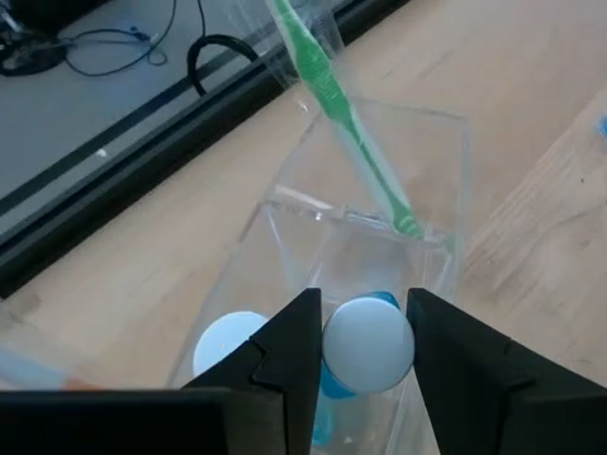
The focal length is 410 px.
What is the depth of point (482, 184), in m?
0.230
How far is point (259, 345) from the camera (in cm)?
7.3
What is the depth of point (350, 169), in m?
0.242
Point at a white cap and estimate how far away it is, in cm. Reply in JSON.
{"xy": [366, 344], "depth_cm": 9.2}
